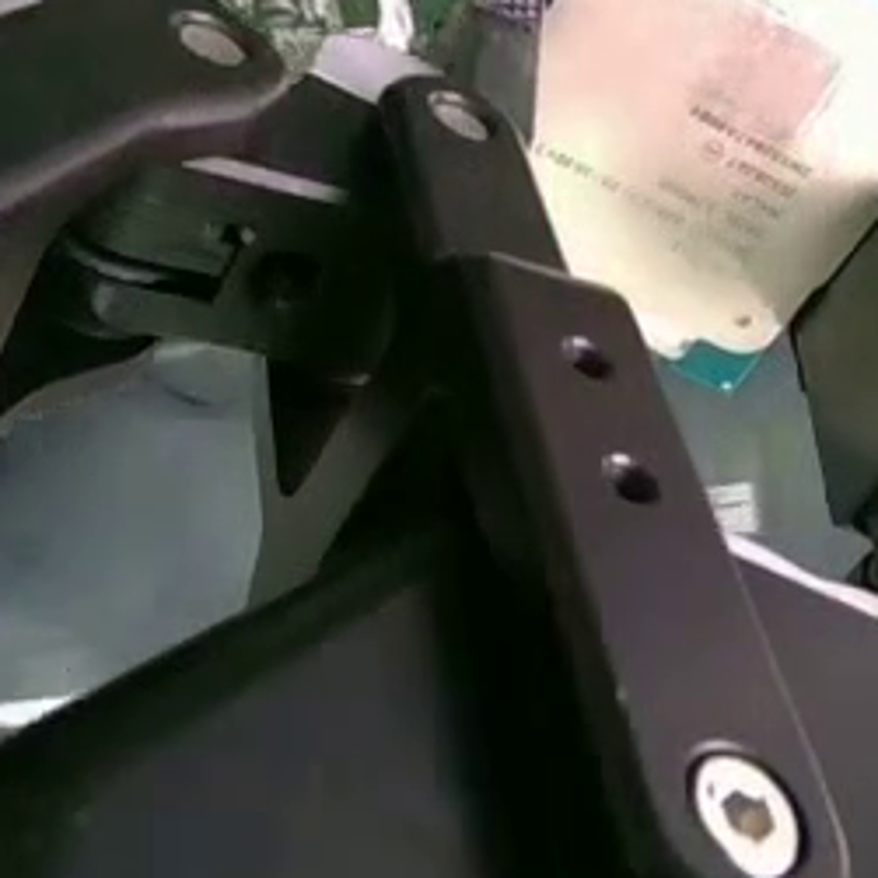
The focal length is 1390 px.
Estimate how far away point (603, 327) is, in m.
0.091
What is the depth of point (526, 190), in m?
0.106
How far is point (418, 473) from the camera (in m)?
0.090
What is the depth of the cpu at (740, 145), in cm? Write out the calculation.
Real size ≈ 4.2 cm
Endpoints: (541, 25), (870, 224)
Size in pixels = √((870 - 541)² + (224 - 25)²) = 385 px
Distance from the camera = focal length · real size / size in pixels = 1390 · 4.2 / 385 = 15.2 cm
